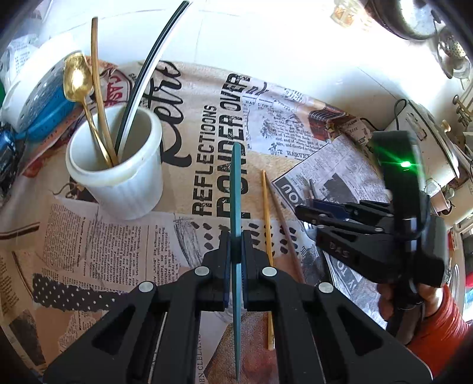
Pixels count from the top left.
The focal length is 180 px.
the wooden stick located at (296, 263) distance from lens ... 7.9 inches
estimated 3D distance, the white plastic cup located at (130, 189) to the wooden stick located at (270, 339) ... 8.0 inches
